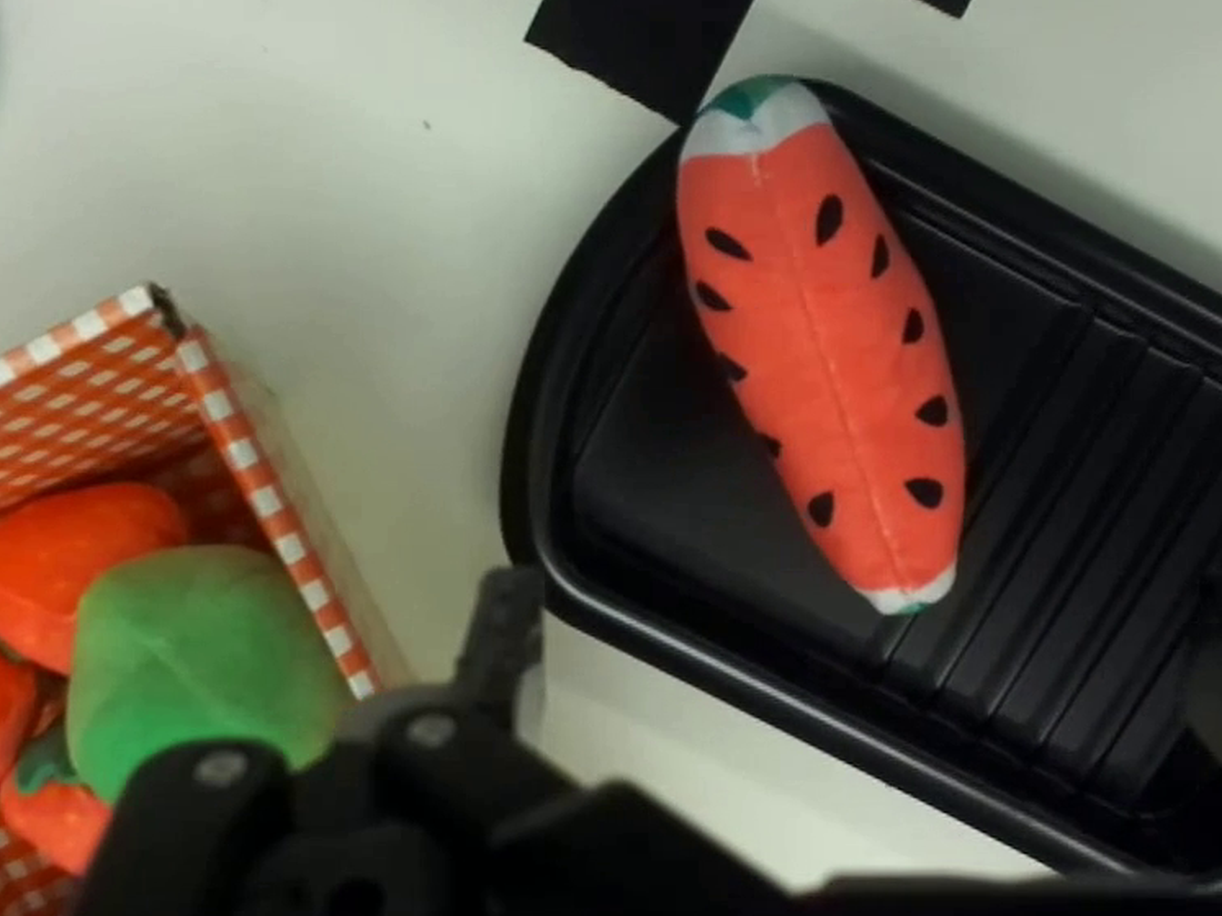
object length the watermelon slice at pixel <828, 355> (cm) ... 13.0
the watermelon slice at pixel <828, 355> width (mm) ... 53
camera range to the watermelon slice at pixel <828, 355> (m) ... 0.279
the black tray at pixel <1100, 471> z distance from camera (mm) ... 332
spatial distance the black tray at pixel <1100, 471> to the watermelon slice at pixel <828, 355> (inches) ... 4.1
